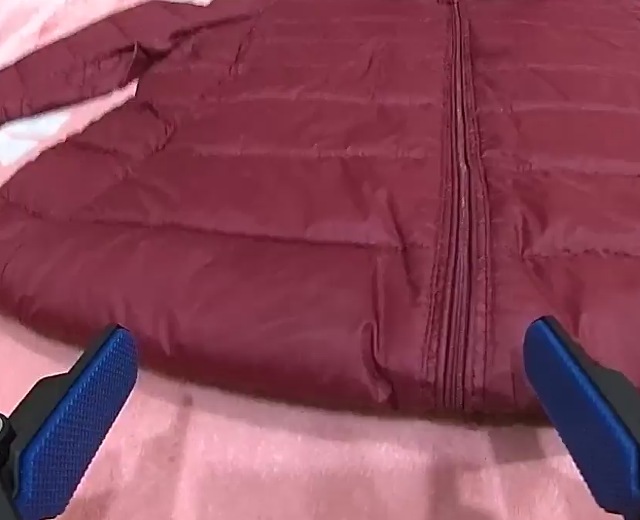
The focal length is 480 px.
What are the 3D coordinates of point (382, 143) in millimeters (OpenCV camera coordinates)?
(31, -57, 228)

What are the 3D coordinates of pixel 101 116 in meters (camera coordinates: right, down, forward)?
(-0.158, -0.098, 0.305)

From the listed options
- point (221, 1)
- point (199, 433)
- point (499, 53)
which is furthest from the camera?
point (221, 1)

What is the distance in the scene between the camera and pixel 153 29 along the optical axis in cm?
41.0

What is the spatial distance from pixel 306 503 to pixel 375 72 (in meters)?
0.263

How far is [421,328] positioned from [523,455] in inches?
2.20

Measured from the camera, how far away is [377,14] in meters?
0.393

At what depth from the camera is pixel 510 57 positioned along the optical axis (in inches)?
11.76

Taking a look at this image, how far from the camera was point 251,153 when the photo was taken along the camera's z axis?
0.781 ft

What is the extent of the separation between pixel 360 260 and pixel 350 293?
0.016m

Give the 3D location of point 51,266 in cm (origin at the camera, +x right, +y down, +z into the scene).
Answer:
(-11.7, 0.7, 18.4)

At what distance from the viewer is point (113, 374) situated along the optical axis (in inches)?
3.97

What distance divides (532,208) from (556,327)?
0.275 feet

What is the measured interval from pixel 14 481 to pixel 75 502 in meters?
0.102

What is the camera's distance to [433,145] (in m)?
0.224

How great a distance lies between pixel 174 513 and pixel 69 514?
0.041 m

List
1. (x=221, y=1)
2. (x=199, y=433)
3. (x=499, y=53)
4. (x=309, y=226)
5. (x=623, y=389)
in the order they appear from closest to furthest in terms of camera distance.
(x=623, y=389), (x=199, y=433), (x=309, y=226), (x=499, y=53), (x=221, y=1)

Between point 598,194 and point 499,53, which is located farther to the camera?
point 499,53

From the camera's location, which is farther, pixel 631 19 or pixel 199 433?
pixel 631 19

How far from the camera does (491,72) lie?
28.5cm

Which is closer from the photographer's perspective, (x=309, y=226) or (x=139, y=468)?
(x=139, y=468)

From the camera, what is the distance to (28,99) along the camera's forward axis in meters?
0.352

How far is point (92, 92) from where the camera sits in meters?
0.358
